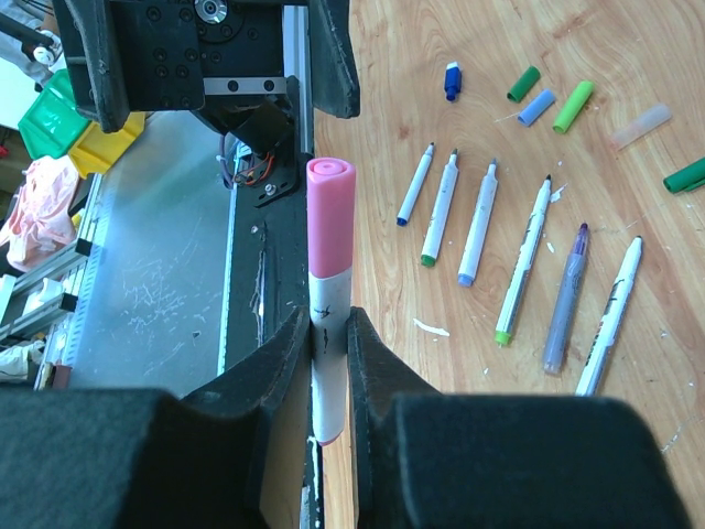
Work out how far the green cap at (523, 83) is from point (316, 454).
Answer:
36.0 cm
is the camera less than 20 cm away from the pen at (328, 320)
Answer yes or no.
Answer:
Yes
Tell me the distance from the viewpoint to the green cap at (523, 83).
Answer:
36.5 cm
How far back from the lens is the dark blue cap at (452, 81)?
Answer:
41.0 cm
